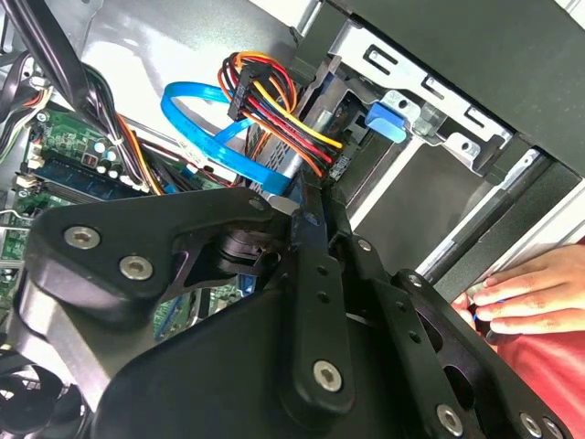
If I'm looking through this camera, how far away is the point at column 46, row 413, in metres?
I'd say 0.307 m.
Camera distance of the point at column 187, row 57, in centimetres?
The camera is 27.0 cm from the point at column 187, row 57.
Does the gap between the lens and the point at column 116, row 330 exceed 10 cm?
no
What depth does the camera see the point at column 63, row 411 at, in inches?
12.6 in from the camera.
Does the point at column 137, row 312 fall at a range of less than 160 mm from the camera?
yes
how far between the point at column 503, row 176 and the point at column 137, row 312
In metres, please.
Around 0.148 m.
